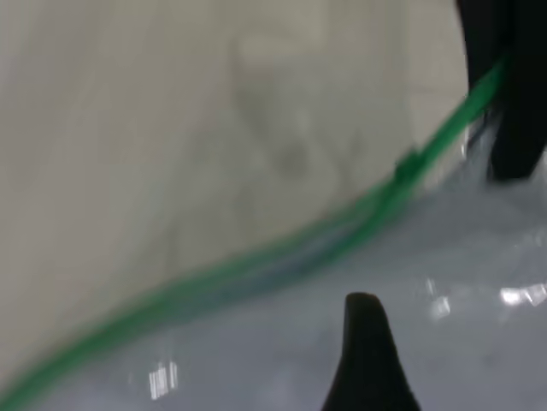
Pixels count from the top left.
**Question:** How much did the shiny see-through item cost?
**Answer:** Can't tell from the photo.

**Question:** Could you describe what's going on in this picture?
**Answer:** A blurry close-up shows a shiny, translucent plastic-like item with a green strip running diagonally along its edge. Dark gripper parts appear at the upper right and the bottom, and the strip meets the upper one. The background is a plain, pale beige surface.

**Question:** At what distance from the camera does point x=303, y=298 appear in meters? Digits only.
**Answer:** 0.334

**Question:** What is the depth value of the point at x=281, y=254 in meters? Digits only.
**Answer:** 0.339

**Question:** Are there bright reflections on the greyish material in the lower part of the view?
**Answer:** Yes, a few bright white glints show on it.

